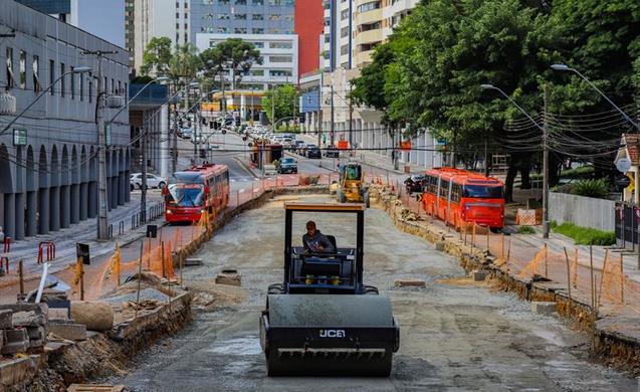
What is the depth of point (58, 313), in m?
23.750
